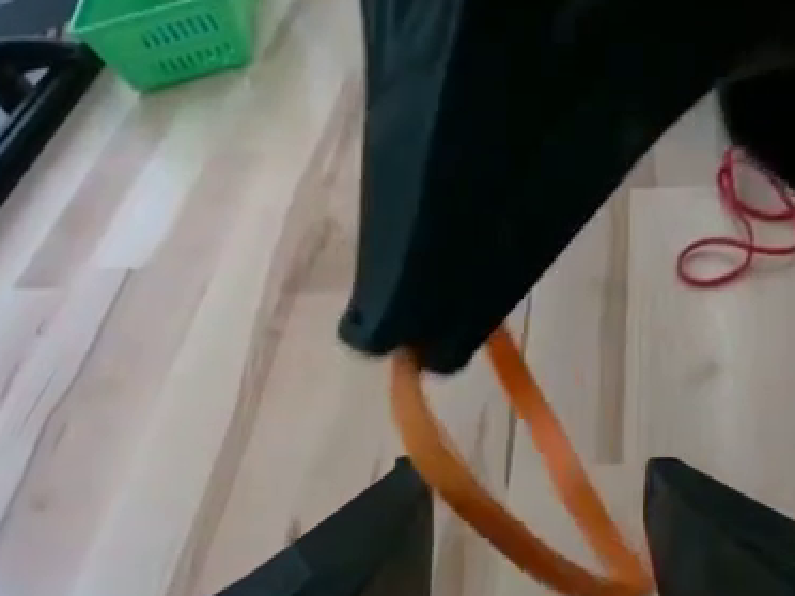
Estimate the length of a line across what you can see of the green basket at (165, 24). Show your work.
Real size ≈ 11.4 cm
Edge pixels: (71, 32), (253, 32)
Size in the image = 253 − 71 = 182 px
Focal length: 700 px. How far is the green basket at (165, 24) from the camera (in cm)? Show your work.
Depth = focal length × real size / size in the image = 700 × 11.4 / 182 = 43.8 cm
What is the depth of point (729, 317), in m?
0.297
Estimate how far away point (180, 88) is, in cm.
49.1
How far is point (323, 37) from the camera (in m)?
0.494
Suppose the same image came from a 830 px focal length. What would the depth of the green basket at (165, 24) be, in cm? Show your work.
Depth = focal length × real size / size in the image = 830 × 11.4 / 182 = 52.0 cm
